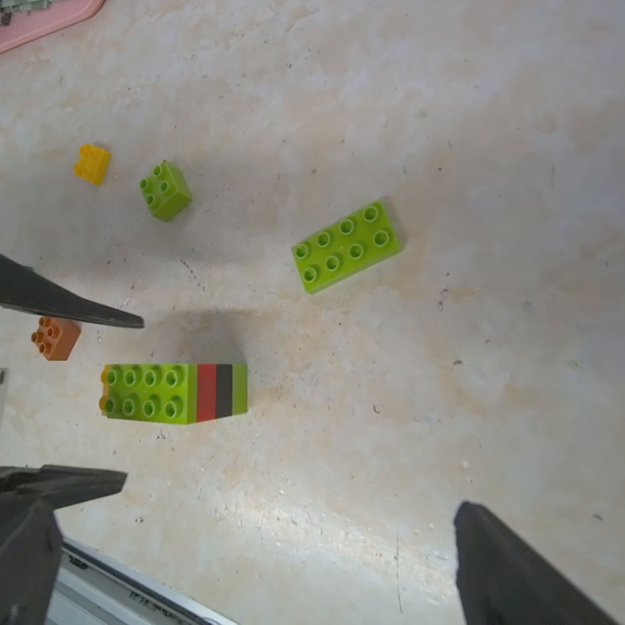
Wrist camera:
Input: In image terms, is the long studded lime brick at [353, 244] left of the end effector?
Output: No
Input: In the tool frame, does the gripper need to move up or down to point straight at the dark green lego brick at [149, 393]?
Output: down
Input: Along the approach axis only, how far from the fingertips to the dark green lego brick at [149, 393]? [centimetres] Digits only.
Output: 12.6
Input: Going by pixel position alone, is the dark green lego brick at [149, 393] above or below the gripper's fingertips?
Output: Above
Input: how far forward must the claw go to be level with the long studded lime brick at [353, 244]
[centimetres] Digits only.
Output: 17.1
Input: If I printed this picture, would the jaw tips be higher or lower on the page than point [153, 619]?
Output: Higher
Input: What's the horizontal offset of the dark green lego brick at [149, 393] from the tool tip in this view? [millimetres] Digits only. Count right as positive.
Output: -65
